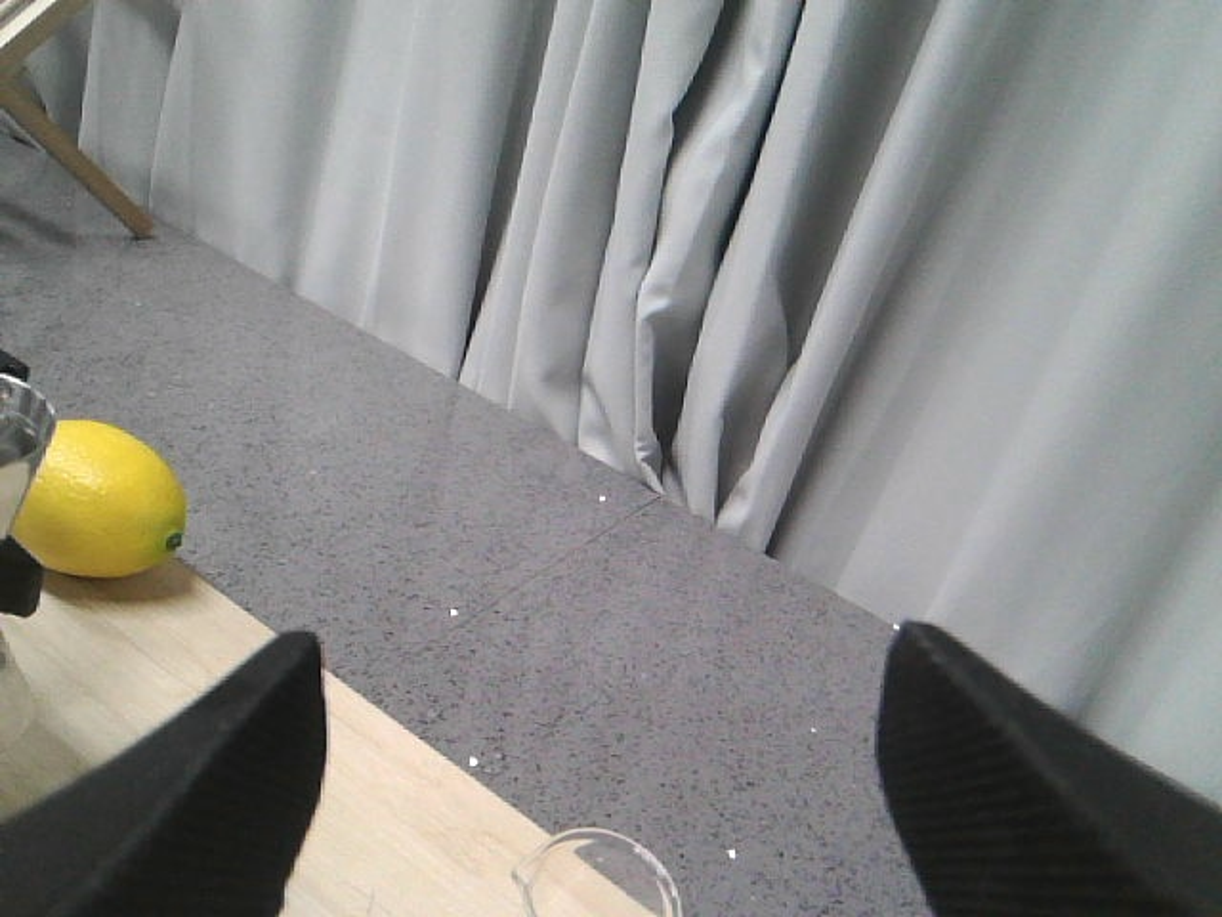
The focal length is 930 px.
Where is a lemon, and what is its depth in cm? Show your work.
Position in the image: (104, 511)
Endpoints: (79, 573), (138, 441)
Size in the image = sqrt((138 - 79)**2 + (573 - 441)**2) = 145 px
Physical size ~ 6.0 cm
Depth = focal length * physical size / size in the image = 930 * 6.0 / 145 = 38.5 cm
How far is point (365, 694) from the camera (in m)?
0.43
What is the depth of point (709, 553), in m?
0.64
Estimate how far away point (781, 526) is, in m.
0.69
